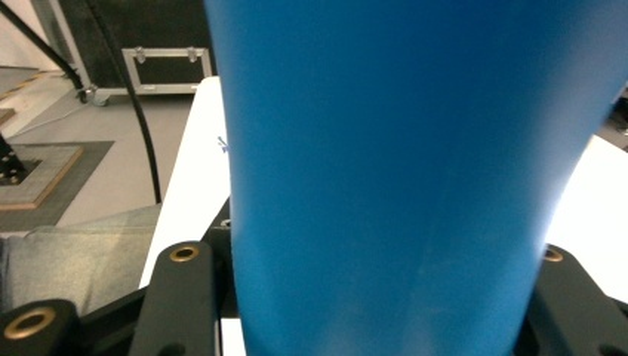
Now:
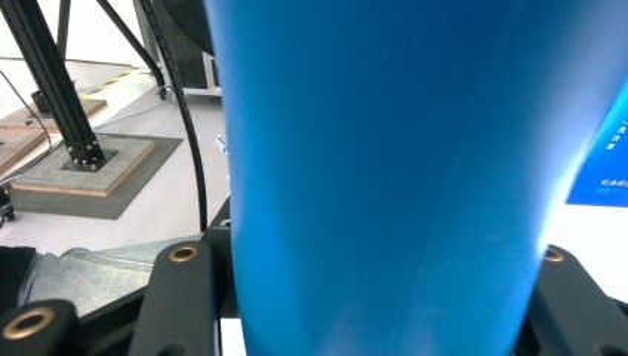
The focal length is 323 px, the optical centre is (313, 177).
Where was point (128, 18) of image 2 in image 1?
[27, 17]
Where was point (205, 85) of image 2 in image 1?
[129, 84]
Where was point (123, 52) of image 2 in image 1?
[27, 54]
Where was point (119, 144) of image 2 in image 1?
[40, 153]
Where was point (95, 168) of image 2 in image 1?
[16, 180]
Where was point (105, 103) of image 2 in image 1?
[14, 111]
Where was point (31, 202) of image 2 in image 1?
out of view
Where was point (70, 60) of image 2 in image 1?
out of view
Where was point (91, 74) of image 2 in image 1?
out of view
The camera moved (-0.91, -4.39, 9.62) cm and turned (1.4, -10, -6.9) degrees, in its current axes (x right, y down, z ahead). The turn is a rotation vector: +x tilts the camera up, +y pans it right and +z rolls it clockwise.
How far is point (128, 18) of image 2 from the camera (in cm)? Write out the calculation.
Match in image 1: (27, 17)
Lens distortion: small
Without the rotation = (27, 17) rotated by (-1.4, 10, 6.9) degrees = (134, 19)
Shift in x = 134 - 128 = 6 px, too small to triangulate
Depth by eye: about 223.1 cm
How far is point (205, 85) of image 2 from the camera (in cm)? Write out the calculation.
Match in image 1: (129, 84)
Lens distortion: small
Without the rotation = (129, 84) rotated by (-1.4, 10, 6.9) degrees = (209, 83)
Shift in x = 209 - 205 = 4 px, too small to triangulate
Depth by eye: about 192.0 cm
